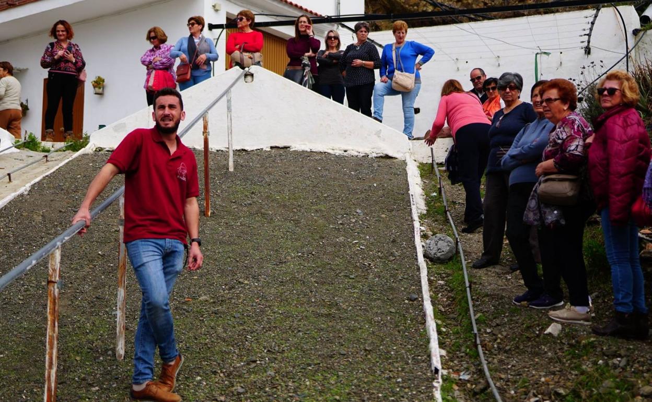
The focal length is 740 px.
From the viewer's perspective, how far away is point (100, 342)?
5.07m

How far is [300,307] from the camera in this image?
18.2 feet

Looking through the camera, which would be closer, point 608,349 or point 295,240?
point 608,349

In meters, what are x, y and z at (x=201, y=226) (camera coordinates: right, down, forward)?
(-1.18, 0.25, 7.06)

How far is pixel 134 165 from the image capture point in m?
4.29

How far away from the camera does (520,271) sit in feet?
18.6

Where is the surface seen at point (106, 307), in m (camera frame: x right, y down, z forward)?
(-1.67, 0.81, 5.64)

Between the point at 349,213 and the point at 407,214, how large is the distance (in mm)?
589

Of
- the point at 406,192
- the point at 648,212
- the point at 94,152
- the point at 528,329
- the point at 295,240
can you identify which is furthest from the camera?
the point at 94,152

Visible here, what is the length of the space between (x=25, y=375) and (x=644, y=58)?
10.8 metres

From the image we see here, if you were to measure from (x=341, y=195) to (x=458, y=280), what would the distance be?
2.24 m

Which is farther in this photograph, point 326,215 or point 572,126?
point 326,215

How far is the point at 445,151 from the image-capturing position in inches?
398

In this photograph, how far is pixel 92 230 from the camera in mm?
7230

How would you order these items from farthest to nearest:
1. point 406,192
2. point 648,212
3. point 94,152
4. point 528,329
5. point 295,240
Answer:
point 94,152
point 406,192
point 295,240
point 528,329
point 648,212

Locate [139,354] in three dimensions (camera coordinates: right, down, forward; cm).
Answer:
(-106, 87, 421)

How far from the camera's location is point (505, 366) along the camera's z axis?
489 cm

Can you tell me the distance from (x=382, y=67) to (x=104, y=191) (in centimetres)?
421

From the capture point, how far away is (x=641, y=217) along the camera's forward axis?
4.38m

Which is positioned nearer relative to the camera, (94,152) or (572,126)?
(572,126)

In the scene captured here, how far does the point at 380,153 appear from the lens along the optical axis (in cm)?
970

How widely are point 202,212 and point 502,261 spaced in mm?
2974

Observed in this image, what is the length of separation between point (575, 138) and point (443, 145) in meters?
5.26
